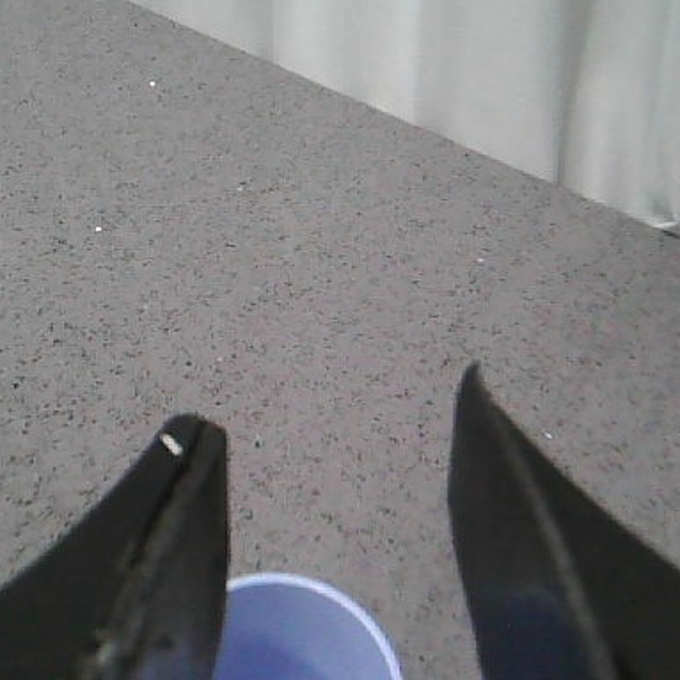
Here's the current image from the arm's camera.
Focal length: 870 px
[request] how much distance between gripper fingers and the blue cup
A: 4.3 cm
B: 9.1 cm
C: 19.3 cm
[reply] C
